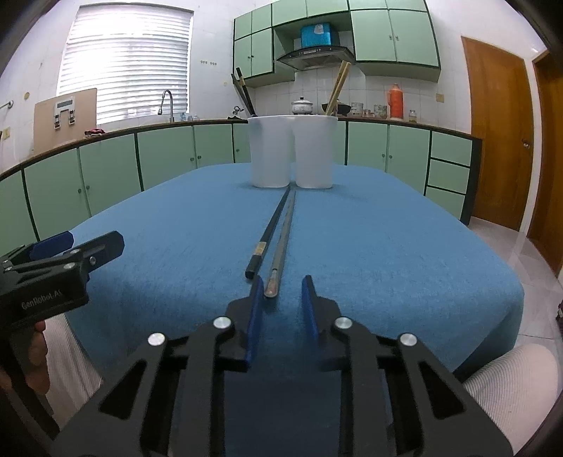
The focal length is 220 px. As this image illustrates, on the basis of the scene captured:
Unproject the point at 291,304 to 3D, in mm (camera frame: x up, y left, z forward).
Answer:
(-42, -5, 119)

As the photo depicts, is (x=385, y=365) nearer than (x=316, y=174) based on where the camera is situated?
Yes

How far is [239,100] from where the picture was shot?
2.357 m

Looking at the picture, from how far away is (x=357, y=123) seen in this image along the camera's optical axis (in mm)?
1576

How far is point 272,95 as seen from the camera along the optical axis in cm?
242.2

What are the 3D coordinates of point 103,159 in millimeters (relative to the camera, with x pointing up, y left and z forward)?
(451, 1128, 951)

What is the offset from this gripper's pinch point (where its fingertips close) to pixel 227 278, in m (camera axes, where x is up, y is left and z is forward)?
(0.004, 0.038, 0.011)

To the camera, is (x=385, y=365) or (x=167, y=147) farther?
(x=167, y=147)

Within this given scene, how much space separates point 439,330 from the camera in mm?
89

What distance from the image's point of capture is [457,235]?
0.189 metres

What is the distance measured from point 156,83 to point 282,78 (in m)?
1.458

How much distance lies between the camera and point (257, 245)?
171 mm

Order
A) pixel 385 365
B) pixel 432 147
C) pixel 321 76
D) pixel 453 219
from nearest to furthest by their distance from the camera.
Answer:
pixel 385 365, pixel 453 219, pixel 432 147, pixel 321 76

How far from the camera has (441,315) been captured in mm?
98

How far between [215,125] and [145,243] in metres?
1.743

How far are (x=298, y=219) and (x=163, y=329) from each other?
0.171 metres

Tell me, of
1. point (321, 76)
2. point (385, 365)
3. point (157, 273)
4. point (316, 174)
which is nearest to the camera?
point (385, 365)

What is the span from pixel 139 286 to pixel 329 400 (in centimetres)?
13.9

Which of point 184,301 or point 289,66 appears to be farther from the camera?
point 289,66

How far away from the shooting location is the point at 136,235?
0.658ft

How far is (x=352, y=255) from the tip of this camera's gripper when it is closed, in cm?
6.6

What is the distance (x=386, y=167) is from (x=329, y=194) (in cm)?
156.3

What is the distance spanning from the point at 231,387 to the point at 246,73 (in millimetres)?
2771

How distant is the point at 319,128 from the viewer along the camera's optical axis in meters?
0.309

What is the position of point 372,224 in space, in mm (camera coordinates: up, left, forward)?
(6, -95, 216)

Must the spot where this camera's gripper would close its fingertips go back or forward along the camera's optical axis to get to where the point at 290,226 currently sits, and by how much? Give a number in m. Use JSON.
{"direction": "forward", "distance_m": 0.083}

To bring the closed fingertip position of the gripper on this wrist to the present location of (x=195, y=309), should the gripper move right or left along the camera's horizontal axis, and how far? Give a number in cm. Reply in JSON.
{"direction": "left", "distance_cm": 5.2}
